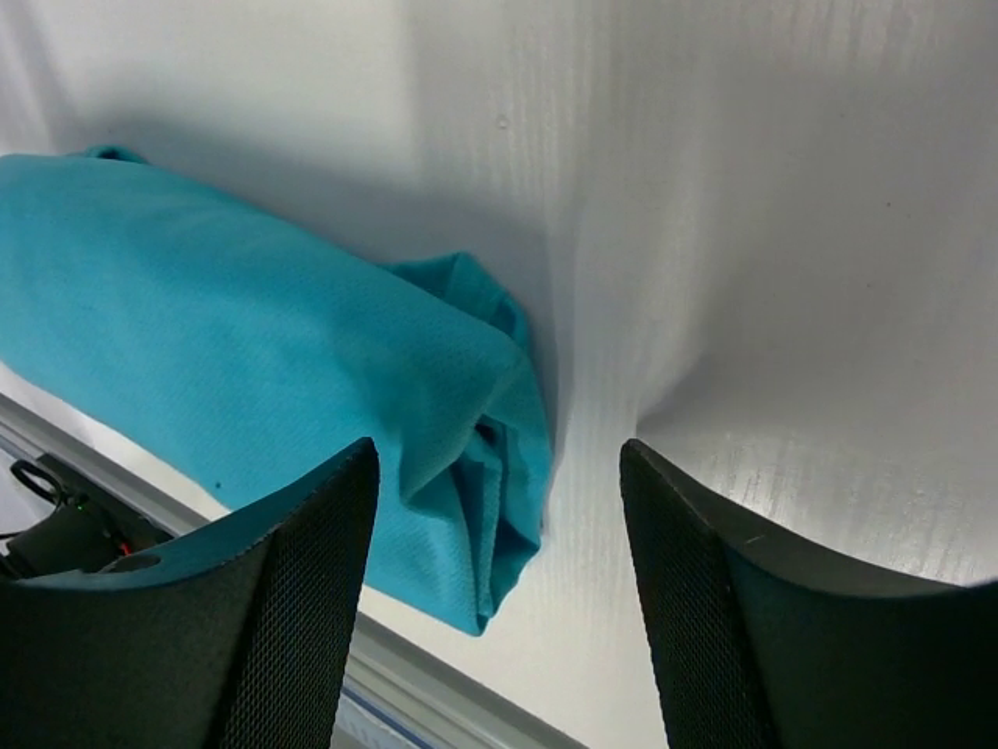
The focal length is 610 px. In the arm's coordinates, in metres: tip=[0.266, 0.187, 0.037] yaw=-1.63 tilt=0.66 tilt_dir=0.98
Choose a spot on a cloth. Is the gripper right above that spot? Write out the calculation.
Cloth: pixel (203, 326)
Where the gripper would land: (525, 426)
Error right in the picture ≈ -0.080 m
Error up in the picture ≈ 0.020 m
Picture right, in the arm's axes = (cos(yaw), sin(yaw)) = (cos(-1.63), sin(-1.63)) = (-0.059, -0.998)
Picture up, in the arm's axes = (-sin(yaw), cos(yaw)) = (0.998, -0.059)
Move = error right · picture right + error up · picture up = -0.080 · (-0.059, -0.998) + 0.020 · (0.998, -0.059) = (0.025, 0.079) m
New position = tip + move = (0.266, 0.187) + (0.025, 0.079) = (0.291, 0.266) m
Length of the move = √(0.025² + 0.079²) = 0.083 m
Lined up (within 0.02 m)? 0.083 ≥ 0.02, so no
